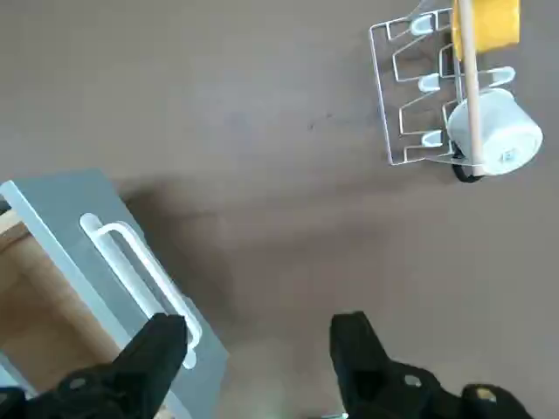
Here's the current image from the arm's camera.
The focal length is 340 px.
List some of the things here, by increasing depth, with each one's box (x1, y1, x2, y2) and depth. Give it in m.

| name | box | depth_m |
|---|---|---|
| gray wooden drawer | [0, 170, 228, 419] | 0.319 |
| yellow mug | [452, 0, 521, 60] | 0.395 |
| white mug | [447, 88, 543, 175] | 0.424 |
| white wire mug rack | [369, 0, 515, 182] | 0.553 |

